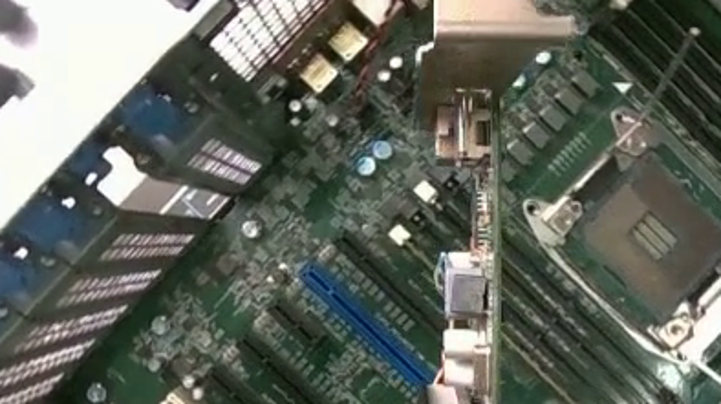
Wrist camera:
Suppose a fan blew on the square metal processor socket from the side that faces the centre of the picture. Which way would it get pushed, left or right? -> right
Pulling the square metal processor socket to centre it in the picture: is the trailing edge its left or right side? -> right
